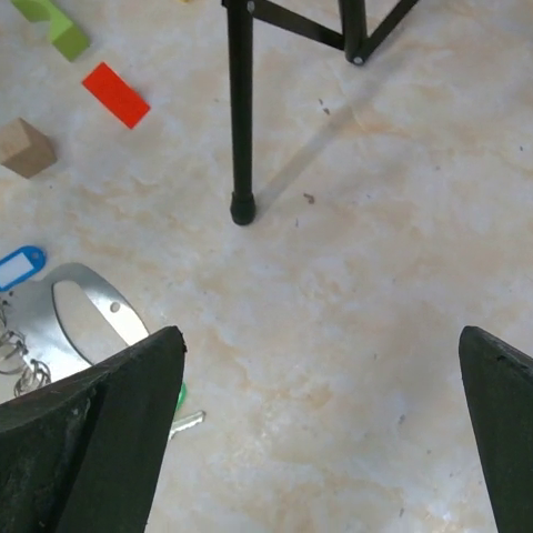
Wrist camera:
<question>Please estimate how far the blue-tagged key at (14, 268) lies ahead of the gripper tips along its pointing axis. I need it in cm. Digits only.</question>
<answer>16.3</answer>
<question>What is the projected distance from the fingertips to the stand at (242, 111) along the approach direction? I need it in cm. Digits only.</question>
<answer>17.0</answer>
<question>How much left-right adjustment before the fingers are lined up with the blue-tagged key at (14, 268)? I need it in cm.</question>
<answer>24.7 left</answer>
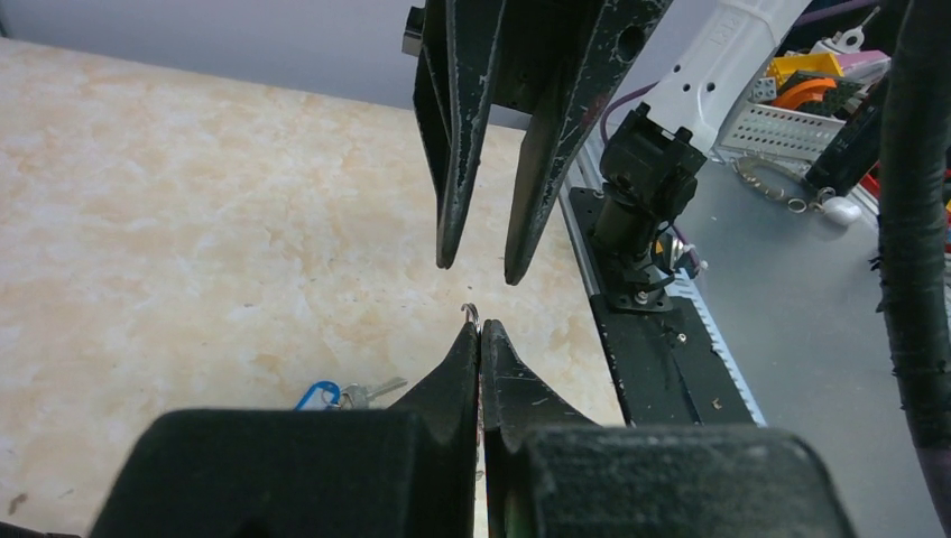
<question>Please estimate how far the blue-tagged key at (317, 395) lies ahead of the gripper tips along its pointing axis. I need it in cm. Digits only.</question>
<answer>7.1</answer>
<question>How much left-right adjustment before the fingers are lined up with the blue-tagged key at (317, 395)? I need it in cm.</question>
<answer>11.7 left</answer>
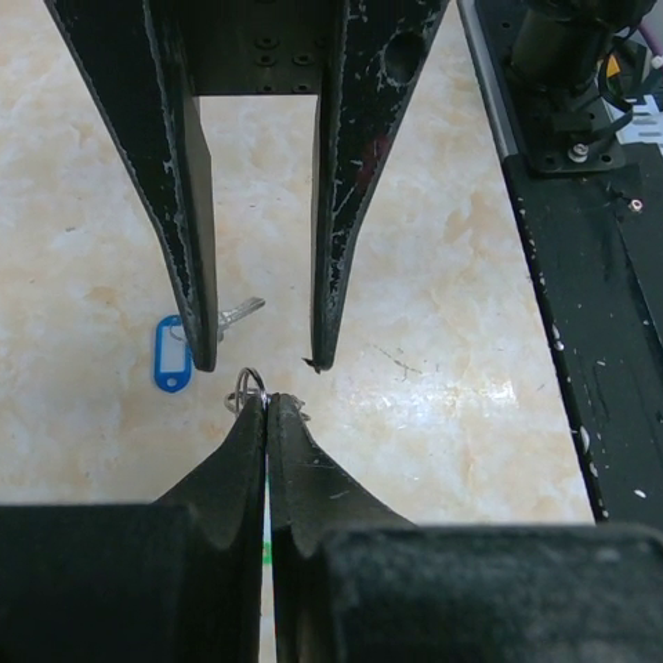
<question>Please estimate how far the blue-tagged key at (173, 354) lies ahead of the gripper tips along its pointing axis. I need it in cm. Digits only.</question>
<answer>14.0</answer>
<question>How much left-right adjustment before the fingers are lined up with the blue-tagged key at (173, 354)? I need it in cm.</question>
<answer>5.9 left</answer>
